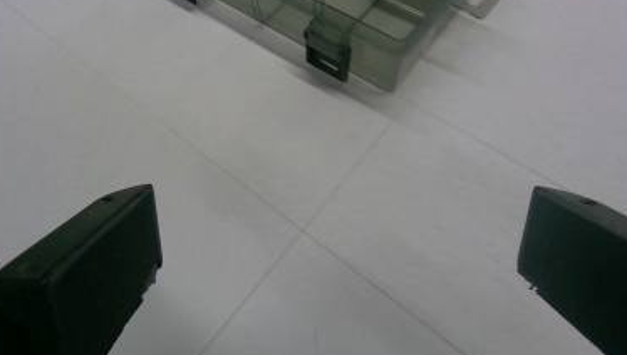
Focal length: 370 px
Is distance camera to the point at [371, 139] smaller than 30 cm?
(1) Yes
(2) No
=> 1
Tell me whether the point at [352, 41] is closer to the camera than the point at [423, 330].
(1) Yes
(2) No
=> 2
Depth of the point at [406, 144] from the viewer?
(1) 19.2 cm
(2) 4.8 cm
(3) 38.1 cm
(4) 9.6 cm
=> 1
